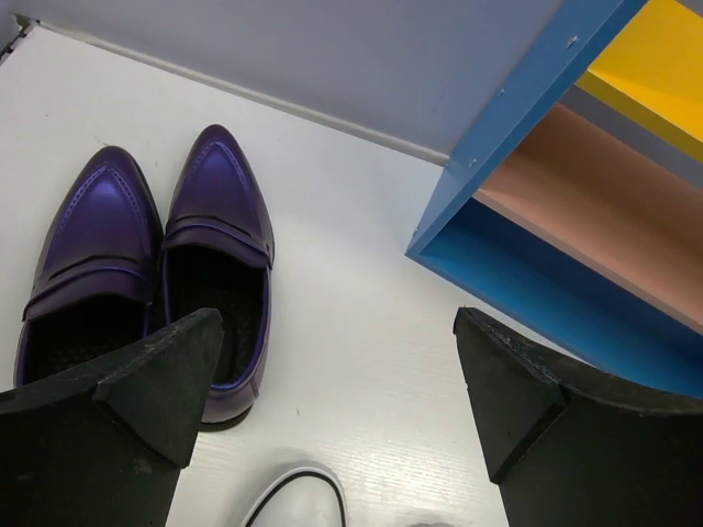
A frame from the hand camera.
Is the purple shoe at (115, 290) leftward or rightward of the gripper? Left.
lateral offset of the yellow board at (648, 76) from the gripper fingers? Right 8.4 inches.
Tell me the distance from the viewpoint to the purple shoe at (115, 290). About 11.8 inches.
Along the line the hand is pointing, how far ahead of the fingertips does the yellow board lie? About 8.3 inches.
